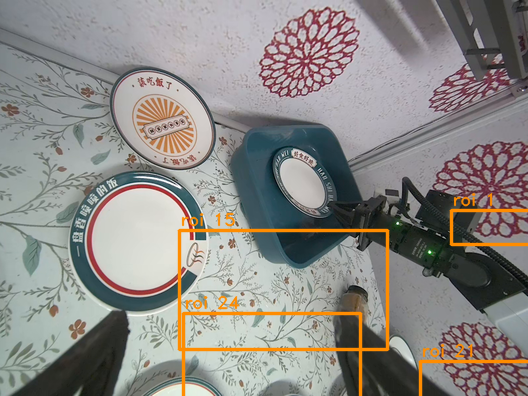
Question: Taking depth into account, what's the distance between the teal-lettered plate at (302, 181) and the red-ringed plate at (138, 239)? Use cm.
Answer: Around 38.7 cm.

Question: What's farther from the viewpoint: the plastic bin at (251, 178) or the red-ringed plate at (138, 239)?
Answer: The plastic bin.

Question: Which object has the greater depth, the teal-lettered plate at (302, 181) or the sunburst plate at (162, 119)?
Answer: The teal-lettered plate.

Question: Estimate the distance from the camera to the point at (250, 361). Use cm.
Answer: Around 35.2 cm.

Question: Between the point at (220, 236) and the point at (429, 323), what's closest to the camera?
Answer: The point at (220, 236).

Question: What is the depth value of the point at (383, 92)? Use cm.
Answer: Around 54.1 cm.

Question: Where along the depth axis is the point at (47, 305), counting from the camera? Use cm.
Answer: Around 20.6 cm.

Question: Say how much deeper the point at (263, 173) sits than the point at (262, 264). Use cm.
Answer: Around 6.7 cm.

